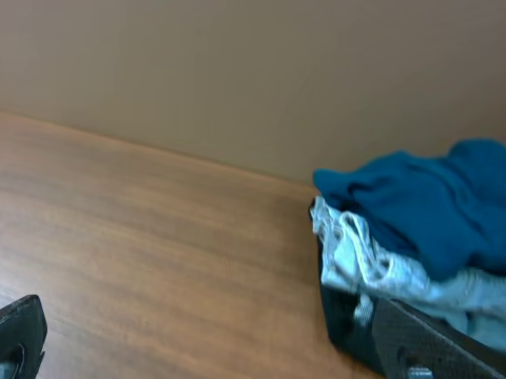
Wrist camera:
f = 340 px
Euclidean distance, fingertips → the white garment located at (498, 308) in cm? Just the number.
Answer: 35.3
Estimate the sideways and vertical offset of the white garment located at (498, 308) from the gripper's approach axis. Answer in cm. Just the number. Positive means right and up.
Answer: (26.2, -16.3)
